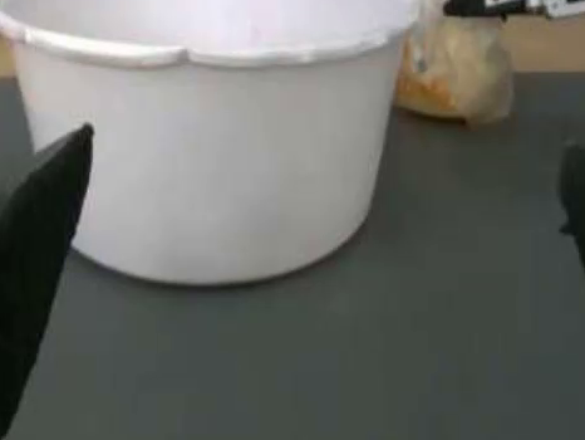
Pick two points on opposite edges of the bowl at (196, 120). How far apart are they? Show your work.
Actual size ~ 17.2 cm
Edge pixels: (29, 127), (389, 112)
Size in pixels = sqrt((389 - 29)**2 + (127 - 112)**2) = 360 px
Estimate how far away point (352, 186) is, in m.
0.300
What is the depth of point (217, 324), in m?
0.265
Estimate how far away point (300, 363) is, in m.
0.246
